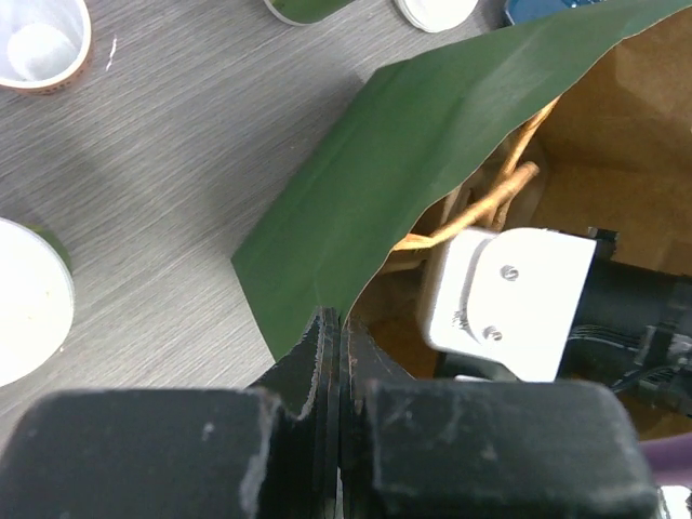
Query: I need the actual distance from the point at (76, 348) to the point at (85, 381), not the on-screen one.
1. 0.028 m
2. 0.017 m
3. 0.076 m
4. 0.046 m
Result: 1
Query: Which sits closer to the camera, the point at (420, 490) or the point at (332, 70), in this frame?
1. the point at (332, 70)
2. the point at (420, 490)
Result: 2
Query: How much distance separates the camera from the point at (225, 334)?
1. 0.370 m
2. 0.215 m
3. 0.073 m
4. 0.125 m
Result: 1
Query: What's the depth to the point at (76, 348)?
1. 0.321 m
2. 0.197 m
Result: 1
